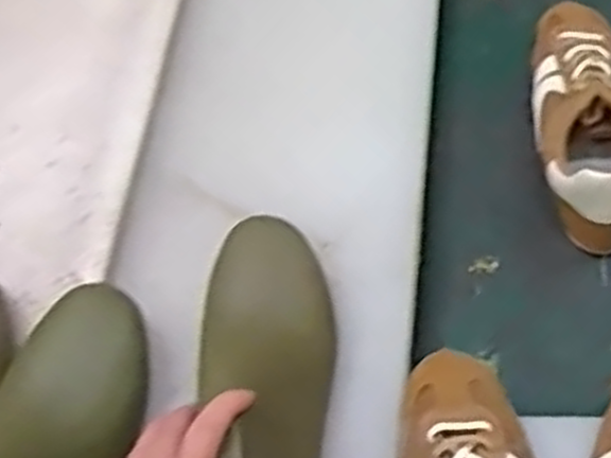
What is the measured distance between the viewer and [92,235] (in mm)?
737

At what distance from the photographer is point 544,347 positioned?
646 mm

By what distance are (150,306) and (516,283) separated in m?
0.284

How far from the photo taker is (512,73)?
0.787 m

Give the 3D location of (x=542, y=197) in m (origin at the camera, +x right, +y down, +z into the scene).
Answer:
(0.203, -0.028, 0.707)

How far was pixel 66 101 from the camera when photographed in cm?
79.8

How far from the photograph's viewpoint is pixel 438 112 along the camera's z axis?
0.781m

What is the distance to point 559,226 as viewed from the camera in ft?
2.272

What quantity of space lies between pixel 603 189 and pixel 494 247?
110 mm

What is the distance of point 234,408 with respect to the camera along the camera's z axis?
511 mm

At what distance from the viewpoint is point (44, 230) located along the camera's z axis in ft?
2.442

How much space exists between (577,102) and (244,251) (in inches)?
11.61

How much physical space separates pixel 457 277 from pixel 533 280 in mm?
63

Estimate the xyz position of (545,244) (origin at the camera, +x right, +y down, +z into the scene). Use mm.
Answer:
(201, 12, 689)

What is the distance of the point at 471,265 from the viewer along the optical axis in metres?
0.696

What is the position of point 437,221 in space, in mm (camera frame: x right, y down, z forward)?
(113, -7, 720)

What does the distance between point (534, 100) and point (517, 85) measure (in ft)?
0.132
